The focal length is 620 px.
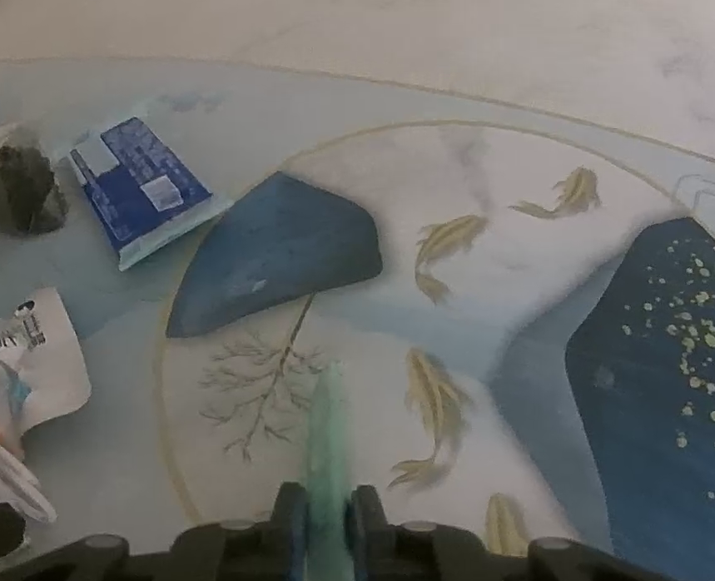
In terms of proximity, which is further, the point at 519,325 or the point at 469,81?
the point at 469,81

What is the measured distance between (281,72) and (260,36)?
0.152 ft

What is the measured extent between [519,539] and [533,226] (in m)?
0.131

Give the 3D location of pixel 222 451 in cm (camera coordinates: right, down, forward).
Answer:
(-4.2, 5.0, 18.7)

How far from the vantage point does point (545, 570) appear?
0.261ft

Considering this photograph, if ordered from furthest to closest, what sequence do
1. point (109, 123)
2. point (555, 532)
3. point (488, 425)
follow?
1. point (109, 123)
2. point (488, 425)
3. point (555, 532)

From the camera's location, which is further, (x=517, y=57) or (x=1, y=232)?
(x=517, y=57)

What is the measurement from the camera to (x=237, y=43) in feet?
1.127

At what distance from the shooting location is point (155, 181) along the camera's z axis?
244 mm

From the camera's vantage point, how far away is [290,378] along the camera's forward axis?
0.671ft

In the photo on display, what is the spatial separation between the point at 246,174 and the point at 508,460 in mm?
163

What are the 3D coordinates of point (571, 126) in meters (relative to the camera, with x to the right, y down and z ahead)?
(0.110, -0.086, 0.299)

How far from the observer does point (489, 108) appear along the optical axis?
0.304 meters

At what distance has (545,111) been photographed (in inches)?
12.05

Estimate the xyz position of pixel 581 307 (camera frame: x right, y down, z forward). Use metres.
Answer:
(0.085, 0.005, 0.226)

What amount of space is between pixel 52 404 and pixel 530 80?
0.943 ft

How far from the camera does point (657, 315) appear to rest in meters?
0.225

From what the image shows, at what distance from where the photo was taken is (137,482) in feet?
0.587

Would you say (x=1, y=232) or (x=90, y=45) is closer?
(x=1, y=232)

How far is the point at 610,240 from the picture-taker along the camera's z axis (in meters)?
0.249

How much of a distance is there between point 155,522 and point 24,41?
358 millimetres

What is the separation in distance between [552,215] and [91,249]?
0.194 meters

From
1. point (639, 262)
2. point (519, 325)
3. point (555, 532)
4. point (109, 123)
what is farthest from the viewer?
point (109, 123)
